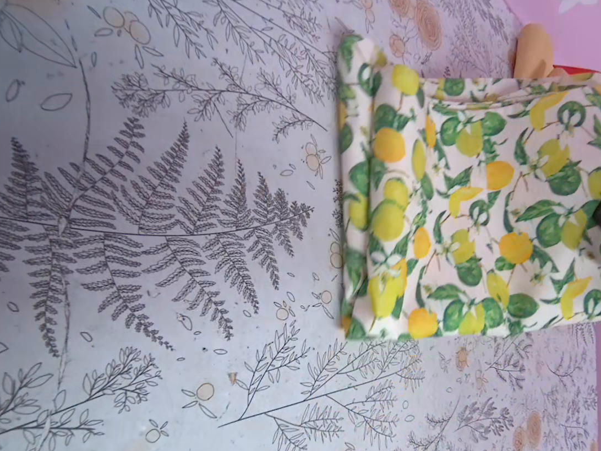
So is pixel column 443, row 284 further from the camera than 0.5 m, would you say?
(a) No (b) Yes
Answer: a
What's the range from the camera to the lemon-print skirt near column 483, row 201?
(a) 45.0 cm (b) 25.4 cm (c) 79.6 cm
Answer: b
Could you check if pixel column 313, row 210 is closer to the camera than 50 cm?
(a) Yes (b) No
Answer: a
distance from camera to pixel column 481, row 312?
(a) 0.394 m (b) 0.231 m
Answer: b
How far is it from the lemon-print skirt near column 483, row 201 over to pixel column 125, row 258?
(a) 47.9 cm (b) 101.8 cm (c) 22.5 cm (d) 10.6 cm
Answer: c
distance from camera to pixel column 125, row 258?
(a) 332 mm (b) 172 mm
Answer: b
